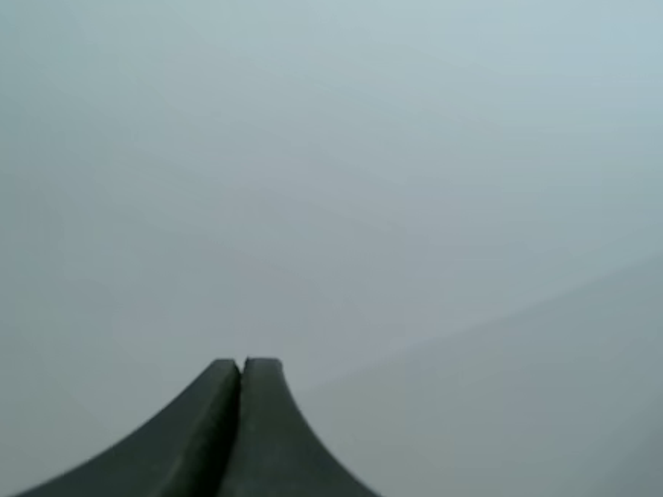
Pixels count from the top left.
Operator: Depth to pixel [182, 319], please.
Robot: 38.3 centimeters
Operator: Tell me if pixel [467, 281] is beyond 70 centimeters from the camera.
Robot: No
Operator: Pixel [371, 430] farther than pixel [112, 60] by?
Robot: 11.8 centimeters
